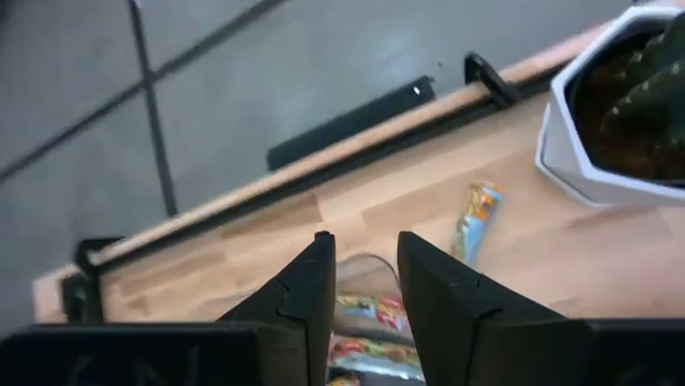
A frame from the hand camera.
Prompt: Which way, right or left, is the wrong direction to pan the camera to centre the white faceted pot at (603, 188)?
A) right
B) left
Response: B

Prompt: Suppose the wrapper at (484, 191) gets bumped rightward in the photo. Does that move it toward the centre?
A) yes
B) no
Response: B

